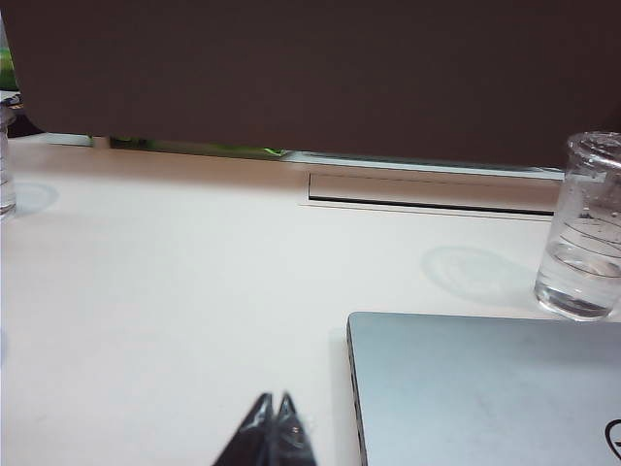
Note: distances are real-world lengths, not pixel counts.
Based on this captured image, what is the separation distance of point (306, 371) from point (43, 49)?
574mm

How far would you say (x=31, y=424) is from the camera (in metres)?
0.26

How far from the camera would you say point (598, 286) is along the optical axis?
0.36 m

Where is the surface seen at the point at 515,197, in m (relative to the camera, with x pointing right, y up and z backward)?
(0.277, 0.052, -0.622)

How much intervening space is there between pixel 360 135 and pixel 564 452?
0.50 m

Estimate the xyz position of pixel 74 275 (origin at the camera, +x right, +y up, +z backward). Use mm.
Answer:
(-214, -36, -388)

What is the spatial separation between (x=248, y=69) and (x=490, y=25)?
0.32m

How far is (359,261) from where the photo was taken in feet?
1.45

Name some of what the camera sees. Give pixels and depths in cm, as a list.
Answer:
- cup (585,227): 34.7 cm

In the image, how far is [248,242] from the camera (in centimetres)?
45.8

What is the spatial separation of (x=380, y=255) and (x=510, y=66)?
1.148ft

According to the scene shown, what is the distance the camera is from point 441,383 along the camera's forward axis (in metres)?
0.28

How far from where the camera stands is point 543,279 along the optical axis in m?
0.40

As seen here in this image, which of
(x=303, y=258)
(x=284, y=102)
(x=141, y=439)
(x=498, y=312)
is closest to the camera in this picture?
(x=141, y=439)

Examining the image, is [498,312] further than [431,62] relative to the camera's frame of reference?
No

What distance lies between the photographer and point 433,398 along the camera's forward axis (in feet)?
0.89

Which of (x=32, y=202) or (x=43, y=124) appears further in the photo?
(x=43, y=124)

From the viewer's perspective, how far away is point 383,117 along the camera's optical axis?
0.64 m
